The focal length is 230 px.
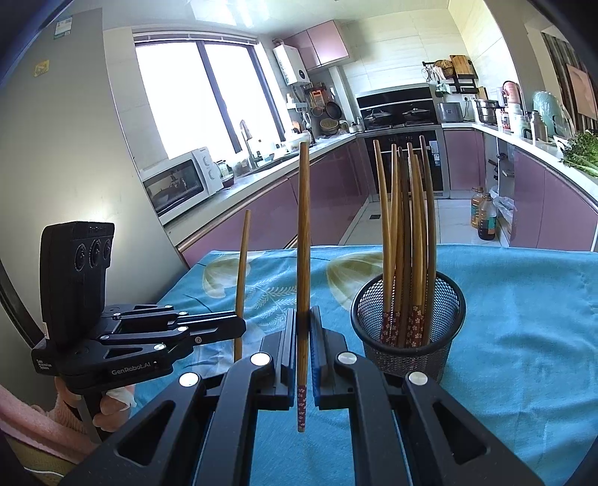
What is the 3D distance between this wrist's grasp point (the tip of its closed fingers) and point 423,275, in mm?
107

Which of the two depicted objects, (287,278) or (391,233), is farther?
(287,278)

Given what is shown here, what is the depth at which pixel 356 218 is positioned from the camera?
209.0 cm

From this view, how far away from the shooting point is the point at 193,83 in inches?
48.78

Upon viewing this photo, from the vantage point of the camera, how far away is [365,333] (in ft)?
0.476

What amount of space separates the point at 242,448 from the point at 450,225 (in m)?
2.012

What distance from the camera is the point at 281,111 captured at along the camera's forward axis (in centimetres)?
204.5

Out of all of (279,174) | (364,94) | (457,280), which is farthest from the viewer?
(364,94)

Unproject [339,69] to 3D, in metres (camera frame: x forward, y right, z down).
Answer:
(2.032, 0.470, -2.273)

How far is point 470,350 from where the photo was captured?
17.6cm

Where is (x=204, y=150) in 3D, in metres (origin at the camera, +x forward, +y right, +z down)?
(0.939, -0.459, -0.517)

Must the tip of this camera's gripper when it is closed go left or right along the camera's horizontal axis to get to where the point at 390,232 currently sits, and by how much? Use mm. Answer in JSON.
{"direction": "right", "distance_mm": 70}

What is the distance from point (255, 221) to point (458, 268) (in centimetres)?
84.2

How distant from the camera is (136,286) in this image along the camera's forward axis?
471 mm

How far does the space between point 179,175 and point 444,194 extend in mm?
2303

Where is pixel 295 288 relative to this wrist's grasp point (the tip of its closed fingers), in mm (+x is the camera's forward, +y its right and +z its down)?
(236, -10, 12)

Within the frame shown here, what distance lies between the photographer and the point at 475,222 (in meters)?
1.414

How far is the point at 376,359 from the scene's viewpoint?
0.150m

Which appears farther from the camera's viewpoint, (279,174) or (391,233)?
(279,174)

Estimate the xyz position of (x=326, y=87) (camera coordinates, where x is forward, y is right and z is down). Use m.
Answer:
(2.255, 0.319, -2.124)

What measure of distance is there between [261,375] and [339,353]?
3.0cm

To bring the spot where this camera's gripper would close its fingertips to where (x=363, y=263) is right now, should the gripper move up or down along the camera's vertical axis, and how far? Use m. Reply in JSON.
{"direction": "up", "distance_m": 0.030}

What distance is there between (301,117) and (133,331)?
2.523m

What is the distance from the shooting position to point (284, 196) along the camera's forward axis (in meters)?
1.148

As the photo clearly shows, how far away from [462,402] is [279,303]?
282mm

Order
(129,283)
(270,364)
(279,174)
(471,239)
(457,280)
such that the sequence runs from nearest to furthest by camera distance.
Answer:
(270,364)
(457,280)
(129,283)
(279,174)
(471,239)

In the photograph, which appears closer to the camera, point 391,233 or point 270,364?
point 270,364
